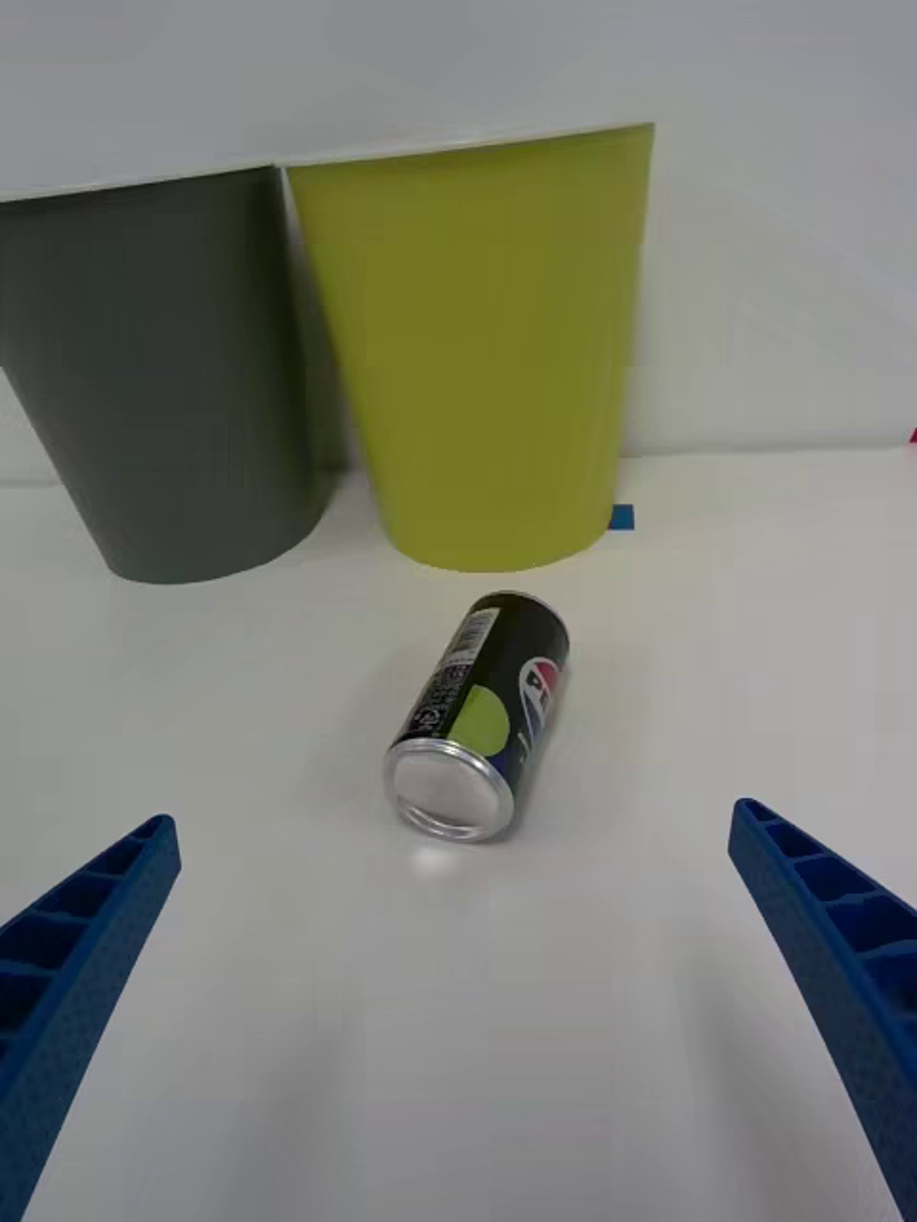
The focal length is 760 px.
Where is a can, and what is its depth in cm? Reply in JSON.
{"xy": [467, 749], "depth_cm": 27.0}
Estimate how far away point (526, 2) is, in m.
0.436
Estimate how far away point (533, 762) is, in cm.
32.9
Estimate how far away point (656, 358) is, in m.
0.549
